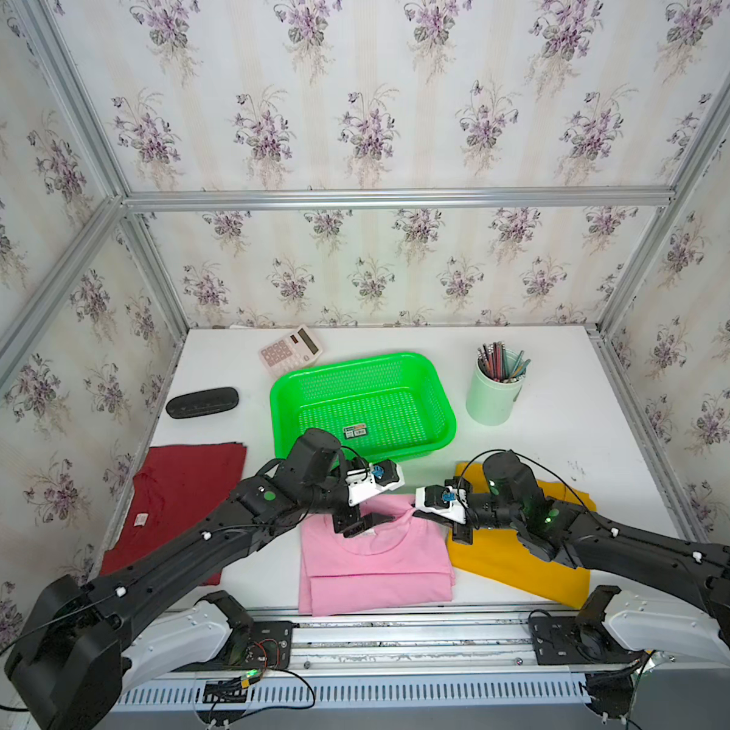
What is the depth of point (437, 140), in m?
0.91
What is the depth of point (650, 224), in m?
1.03
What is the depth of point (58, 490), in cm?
80.2
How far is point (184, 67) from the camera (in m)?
0.80
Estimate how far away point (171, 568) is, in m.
0.47
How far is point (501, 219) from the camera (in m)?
1.05
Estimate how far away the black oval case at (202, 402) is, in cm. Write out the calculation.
Physical size ≈ 16.6 cm
Edge pixels: (165, 409), (238, 395)
Size in the image = √((238 - 165)² + (409 - 395)²) = 74 px
Focal length ≈ 440 px
Distance = focal length · physical size / size in the image = 440 · 16.6 / 74 = 98.7 cm
